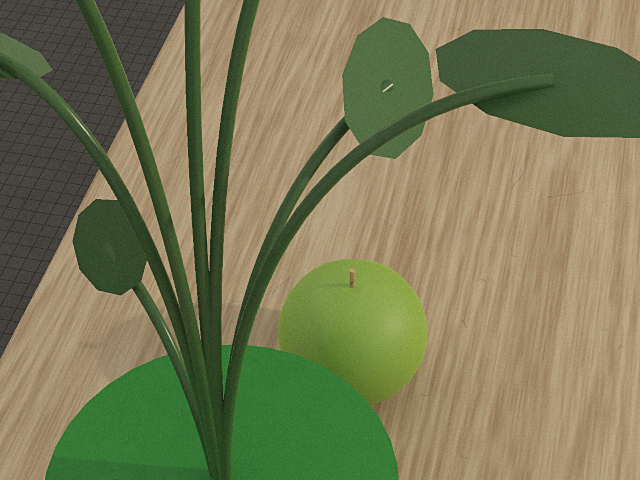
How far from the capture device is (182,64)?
2.621 feet

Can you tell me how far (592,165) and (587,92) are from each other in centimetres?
40.0

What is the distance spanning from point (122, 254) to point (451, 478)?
0.221 m

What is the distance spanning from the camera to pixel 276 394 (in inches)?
19.03

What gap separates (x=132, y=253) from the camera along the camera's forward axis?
427 mm

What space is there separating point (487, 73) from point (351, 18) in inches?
19.19

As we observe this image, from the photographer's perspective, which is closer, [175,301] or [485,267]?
[175,301]

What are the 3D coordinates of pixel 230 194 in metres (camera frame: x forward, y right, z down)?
(0.719, -0.049, -0.025)

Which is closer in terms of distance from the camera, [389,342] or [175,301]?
[175,301]

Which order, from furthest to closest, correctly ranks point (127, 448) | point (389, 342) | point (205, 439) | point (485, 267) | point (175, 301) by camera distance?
point (485, 267)
point (389, 342)
point (127, 448)
point (205, 439)
point (175, 301)

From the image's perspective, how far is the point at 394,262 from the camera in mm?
681

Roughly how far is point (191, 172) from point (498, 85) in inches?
3.35

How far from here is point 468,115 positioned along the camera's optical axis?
761mm

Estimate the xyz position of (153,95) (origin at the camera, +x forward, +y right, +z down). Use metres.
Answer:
(0.779, -0.098, -0.085)

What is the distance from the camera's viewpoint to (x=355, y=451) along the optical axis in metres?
0.465

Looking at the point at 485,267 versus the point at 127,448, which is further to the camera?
the point at 485,267

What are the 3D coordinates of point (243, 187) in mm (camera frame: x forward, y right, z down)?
(722, -42, -29)

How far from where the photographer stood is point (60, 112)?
1.164ft

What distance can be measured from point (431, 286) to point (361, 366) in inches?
4.15

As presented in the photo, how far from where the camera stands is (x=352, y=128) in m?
0.390

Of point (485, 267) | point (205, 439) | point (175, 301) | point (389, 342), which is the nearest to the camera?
point (175, 301)

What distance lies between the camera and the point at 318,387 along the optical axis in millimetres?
485

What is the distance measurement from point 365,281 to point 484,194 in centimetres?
15.2
